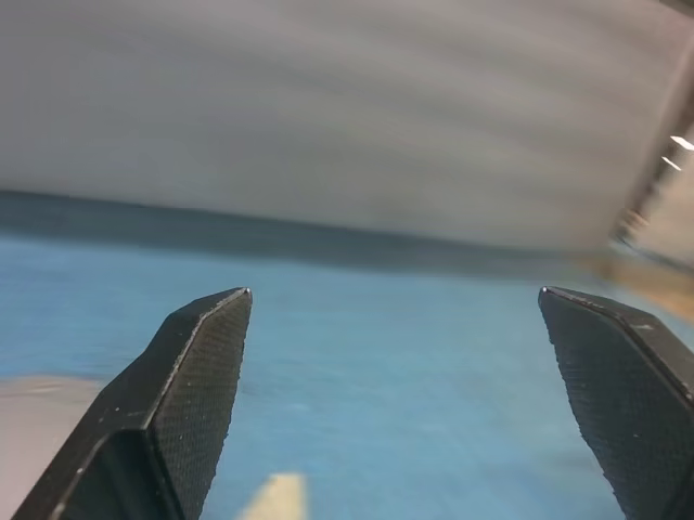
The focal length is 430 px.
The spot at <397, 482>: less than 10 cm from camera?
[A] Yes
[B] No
B
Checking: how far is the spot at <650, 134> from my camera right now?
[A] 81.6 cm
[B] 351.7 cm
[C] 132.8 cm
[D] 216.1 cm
A
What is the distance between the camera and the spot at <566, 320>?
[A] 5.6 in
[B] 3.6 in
B
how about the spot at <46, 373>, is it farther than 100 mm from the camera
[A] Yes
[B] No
A
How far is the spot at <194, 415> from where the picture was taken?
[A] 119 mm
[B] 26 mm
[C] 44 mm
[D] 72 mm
D
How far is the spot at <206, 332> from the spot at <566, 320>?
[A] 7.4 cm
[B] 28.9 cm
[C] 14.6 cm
A
